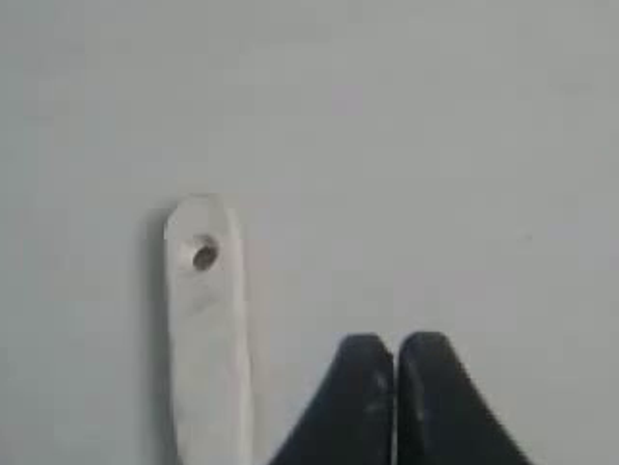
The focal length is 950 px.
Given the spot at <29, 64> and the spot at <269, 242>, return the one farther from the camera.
The spot at <29, 64>

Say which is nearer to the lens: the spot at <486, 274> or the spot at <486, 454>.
The spot at <486, 454>

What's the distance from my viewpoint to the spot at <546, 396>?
0.279 m

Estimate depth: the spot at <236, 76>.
0.357 m

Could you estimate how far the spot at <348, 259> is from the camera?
0.315 m

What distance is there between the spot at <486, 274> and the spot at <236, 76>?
0.125 m

